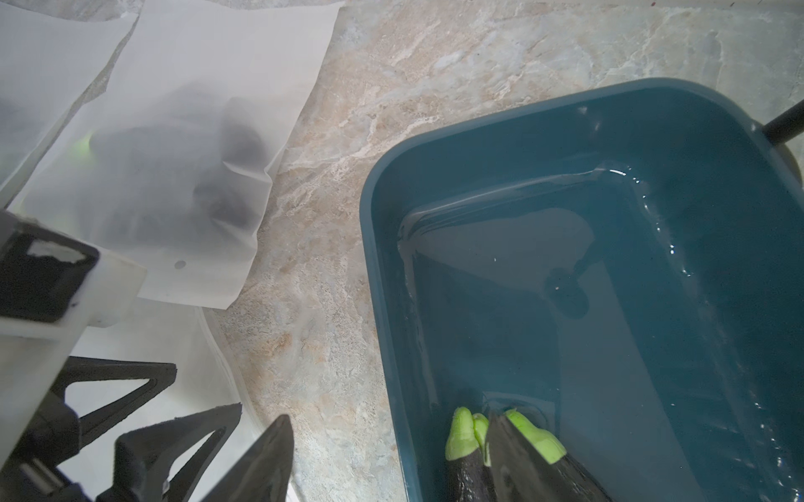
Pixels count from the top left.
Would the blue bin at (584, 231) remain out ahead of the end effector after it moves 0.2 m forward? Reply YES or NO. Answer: NO
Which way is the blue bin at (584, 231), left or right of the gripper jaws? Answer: right
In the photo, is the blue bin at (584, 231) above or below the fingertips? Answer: above
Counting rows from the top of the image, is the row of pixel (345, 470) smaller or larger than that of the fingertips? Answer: larger
